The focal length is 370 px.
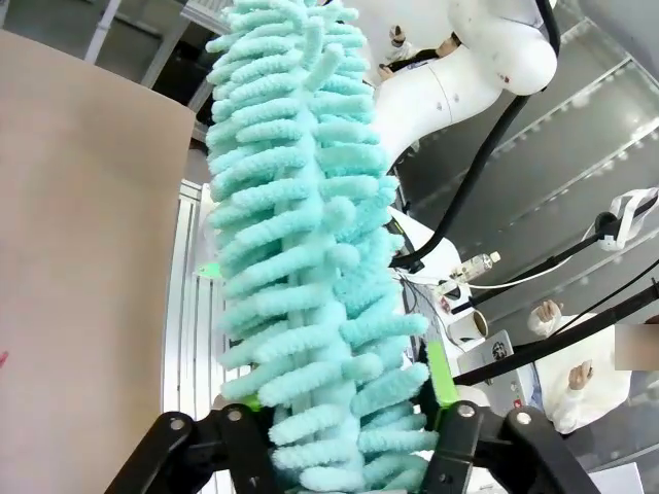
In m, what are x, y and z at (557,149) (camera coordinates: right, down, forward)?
(1.580, -0.712, 2.184)

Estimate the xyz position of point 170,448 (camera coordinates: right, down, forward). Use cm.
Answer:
(-4.6, 5.6, 9.0)

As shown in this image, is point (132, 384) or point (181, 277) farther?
point (181, 277)

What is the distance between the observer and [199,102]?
5.244 ft

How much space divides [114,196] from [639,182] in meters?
2.618

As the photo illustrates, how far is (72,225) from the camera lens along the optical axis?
0.433 m

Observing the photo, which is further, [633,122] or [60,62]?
[633,122]

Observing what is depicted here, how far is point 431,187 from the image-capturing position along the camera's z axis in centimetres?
293.3

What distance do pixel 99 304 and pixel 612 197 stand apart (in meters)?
2.579

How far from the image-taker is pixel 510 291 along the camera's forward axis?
226.0cm

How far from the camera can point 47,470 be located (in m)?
0.270

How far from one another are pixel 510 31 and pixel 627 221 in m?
0.815

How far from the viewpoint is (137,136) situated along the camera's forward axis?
0.583 meters

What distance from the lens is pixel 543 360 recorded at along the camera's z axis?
4.484ft

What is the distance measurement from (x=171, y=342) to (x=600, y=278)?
2264mm

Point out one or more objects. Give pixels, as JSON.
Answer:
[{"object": "duster", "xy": [299, 257]}]

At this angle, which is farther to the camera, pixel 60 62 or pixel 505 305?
pixel 505 305

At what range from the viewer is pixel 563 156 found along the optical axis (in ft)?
7.026
